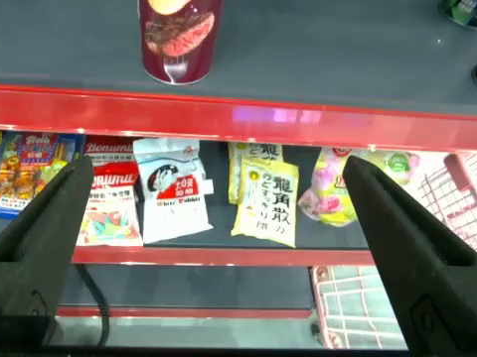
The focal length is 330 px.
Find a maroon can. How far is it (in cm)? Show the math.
Location: (177, 36)
Endpoints: (141, 42), (215, 42)
Span in the image = 215 − 141 = 74 px
True span ≈ 6.1 cm
Distance from the camera = focal length × true span / span in the image = 330 × 6.1 / 74 = 27.2 cm
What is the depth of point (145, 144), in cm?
68.9
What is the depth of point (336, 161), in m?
0.596
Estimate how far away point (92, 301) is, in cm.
94.4
